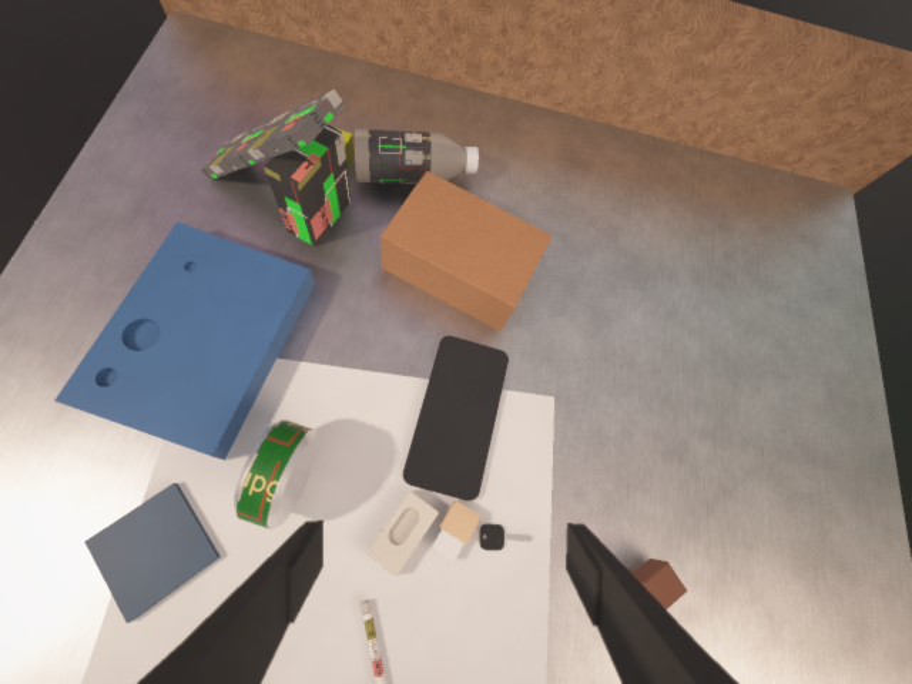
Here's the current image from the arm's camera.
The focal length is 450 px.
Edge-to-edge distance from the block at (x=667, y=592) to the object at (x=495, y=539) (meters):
0.097
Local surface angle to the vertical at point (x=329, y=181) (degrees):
0
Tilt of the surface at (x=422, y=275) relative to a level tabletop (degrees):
90
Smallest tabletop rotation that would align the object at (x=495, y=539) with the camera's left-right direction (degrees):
3
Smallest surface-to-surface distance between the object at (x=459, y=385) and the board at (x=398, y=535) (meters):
0.005
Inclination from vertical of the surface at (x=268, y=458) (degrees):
80
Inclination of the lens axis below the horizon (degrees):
68
